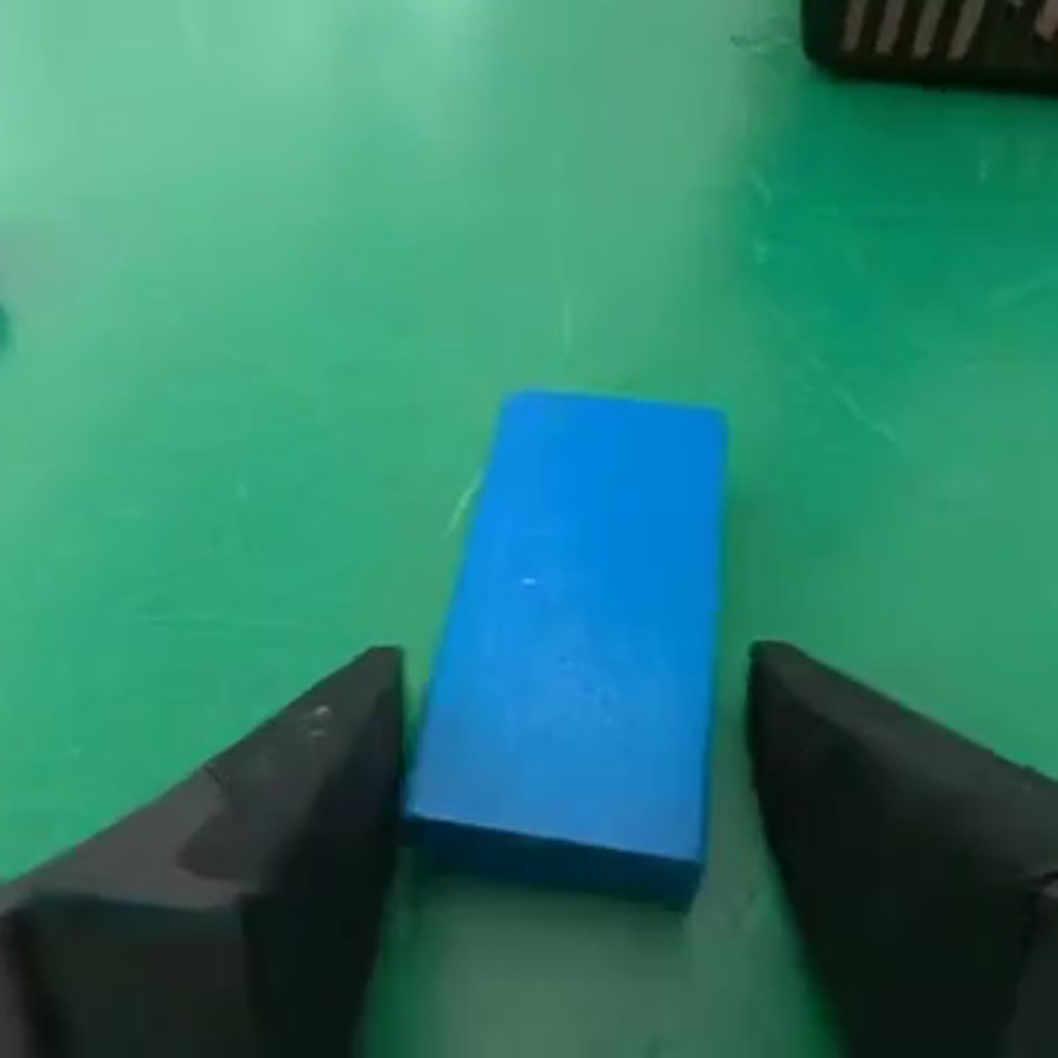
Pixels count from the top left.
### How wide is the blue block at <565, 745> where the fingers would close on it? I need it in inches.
about 1.1 inches

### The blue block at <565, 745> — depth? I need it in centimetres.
about 9.2 centimetres

